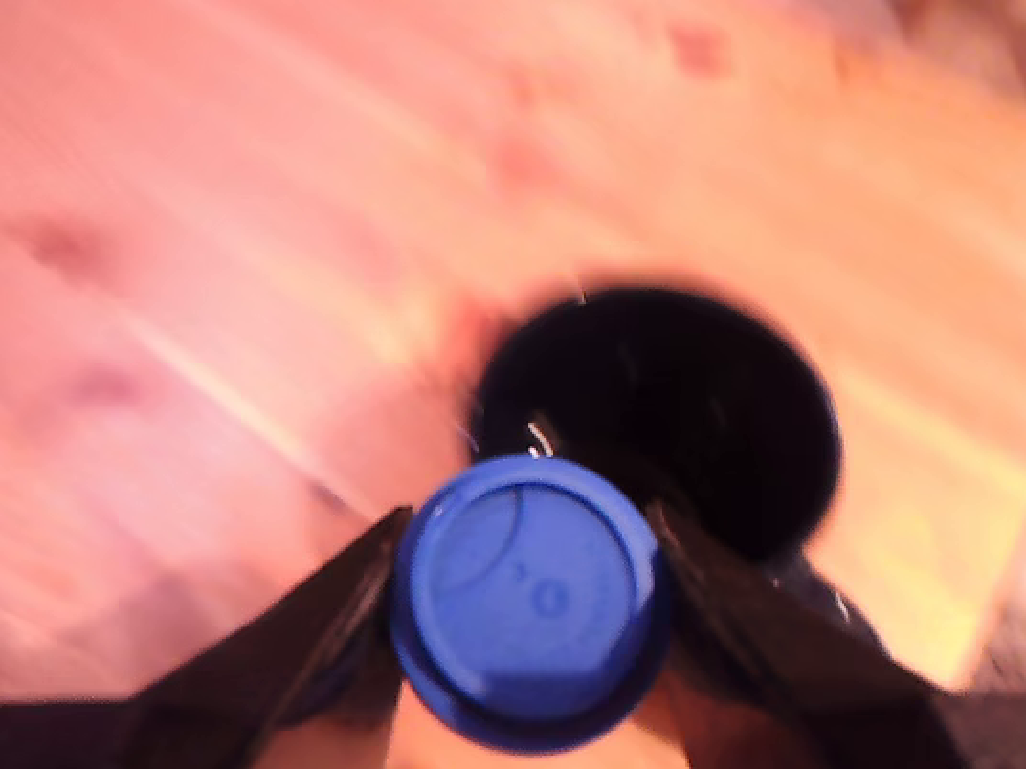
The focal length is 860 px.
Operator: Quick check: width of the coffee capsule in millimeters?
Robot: 35 millimetres
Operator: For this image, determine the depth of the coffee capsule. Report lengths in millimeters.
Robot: 107 millimetres
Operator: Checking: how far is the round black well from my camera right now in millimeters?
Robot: 243 millimetres
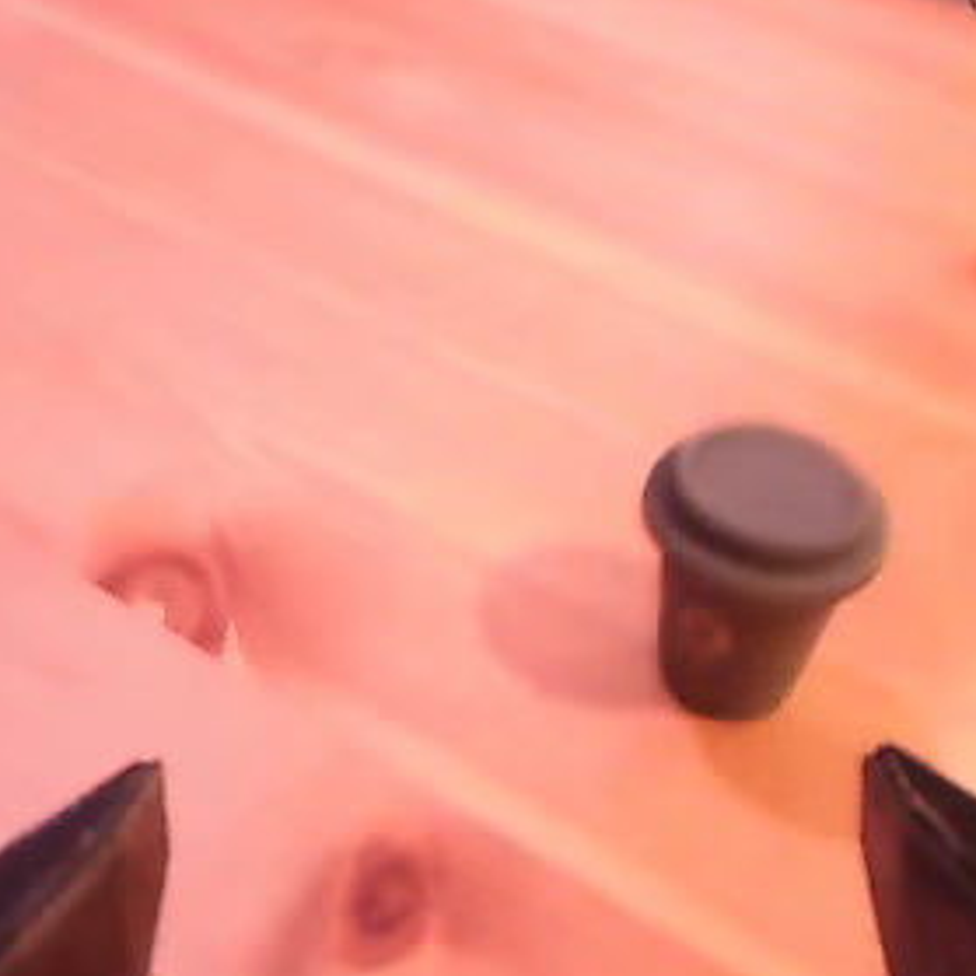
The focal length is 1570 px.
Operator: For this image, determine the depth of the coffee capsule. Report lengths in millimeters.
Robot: 227 millimetres
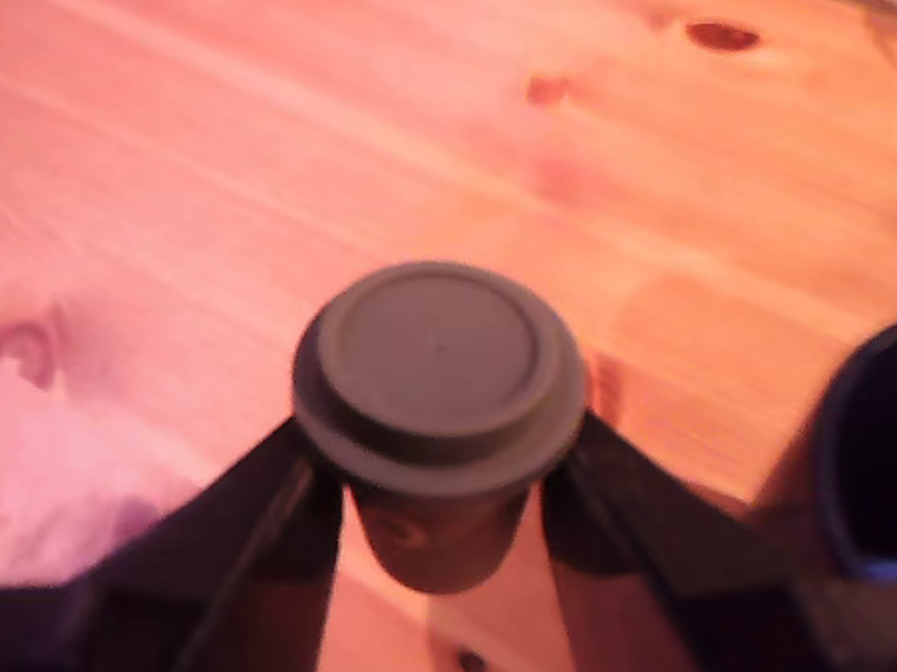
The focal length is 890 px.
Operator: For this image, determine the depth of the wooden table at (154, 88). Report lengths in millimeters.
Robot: 345 millimetres
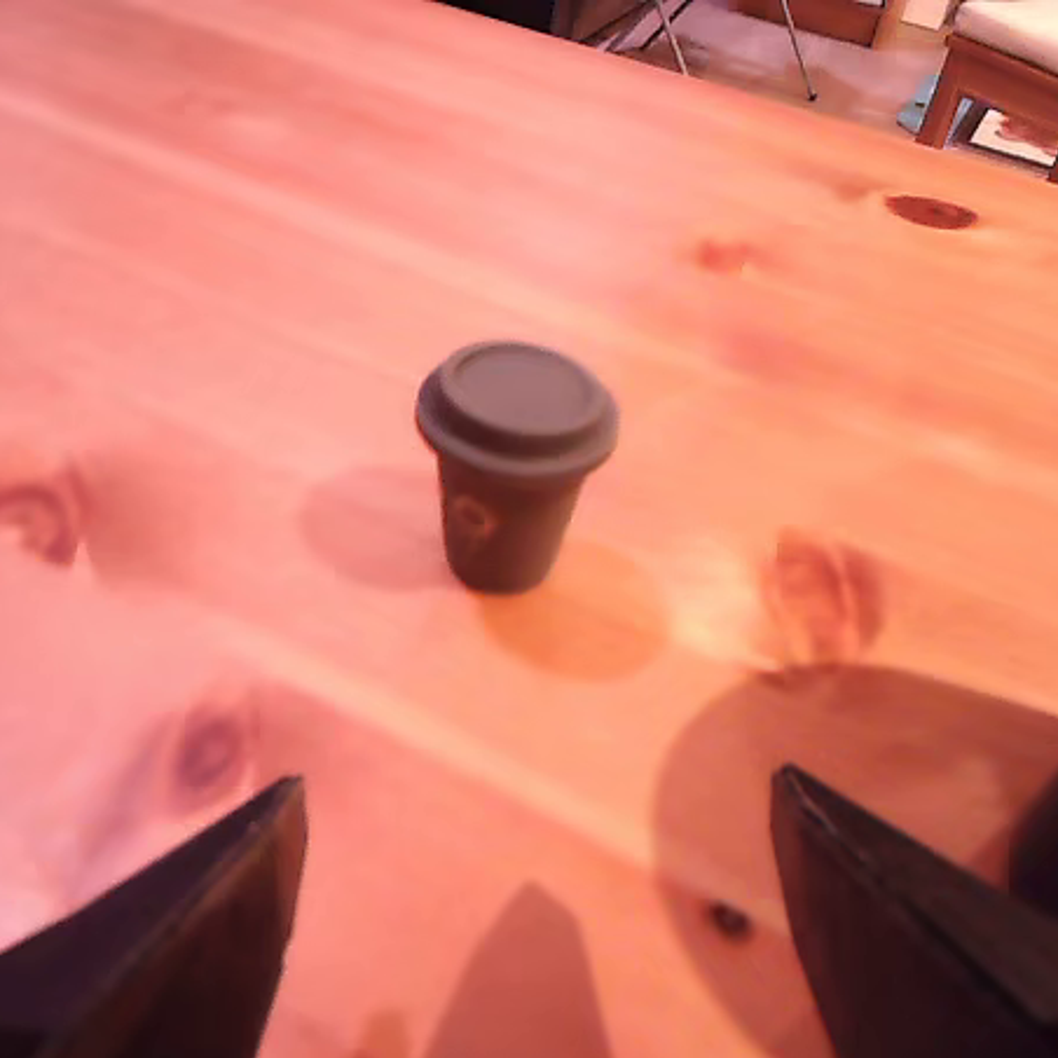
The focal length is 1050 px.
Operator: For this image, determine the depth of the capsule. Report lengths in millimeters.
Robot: 180 millimetres
